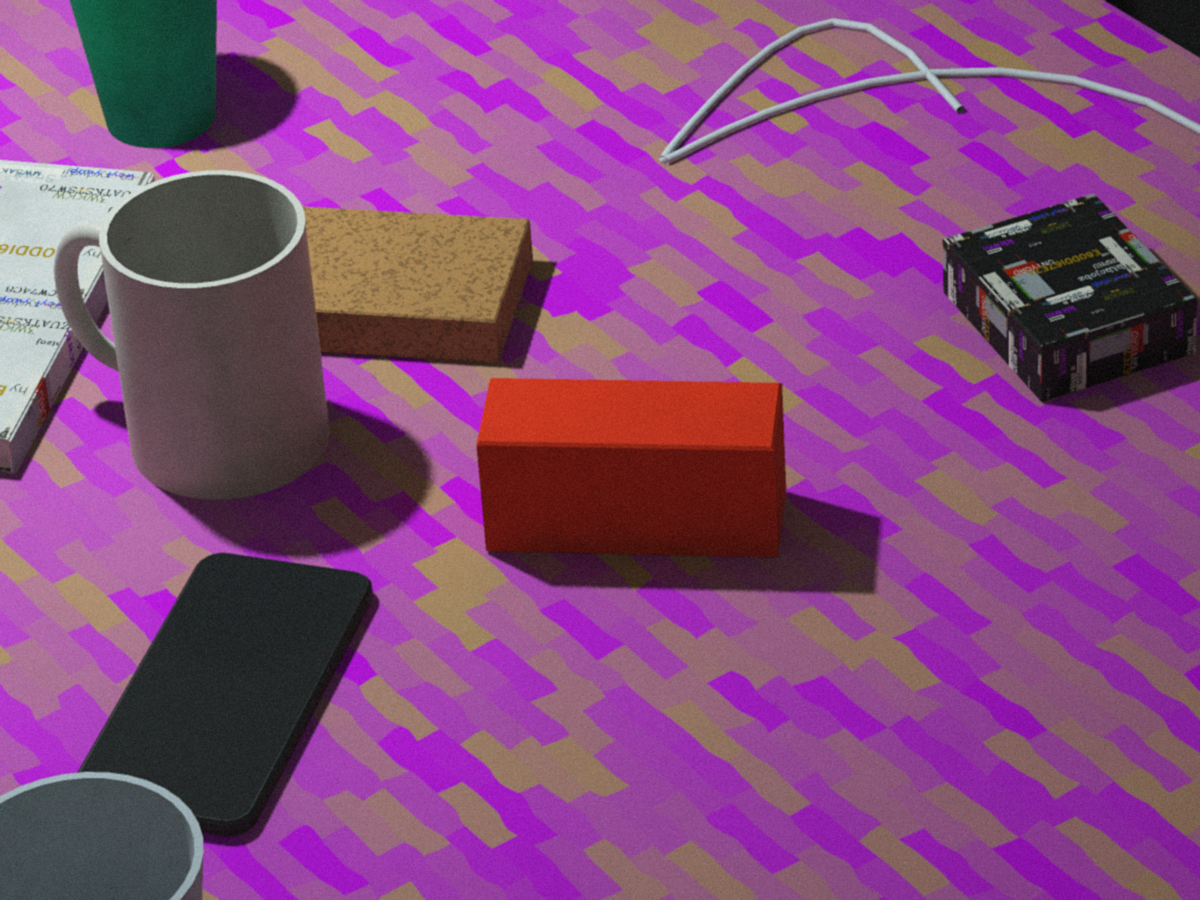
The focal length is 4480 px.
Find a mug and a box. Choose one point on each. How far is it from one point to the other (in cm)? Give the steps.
Mug: at (207, 344), depth ≈ 177.2 cm
Box: at (1069, 297), depth ≈ 184.8 cm
Offset in the image plane ≈ 35.0 cm
Depth offset = 184.8 - 177.2 = 7.6 cm
Distance = sqrt(offset in the image plane^2 + depth offset^2) = sqrt(35.0^2 + 7.6^2) = 35.8 cm
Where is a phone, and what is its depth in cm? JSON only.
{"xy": [232, 684], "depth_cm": 171.4}
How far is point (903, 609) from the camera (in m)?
1.740
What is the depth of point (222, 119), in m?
2.045
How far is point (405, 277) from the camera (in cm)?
189.8
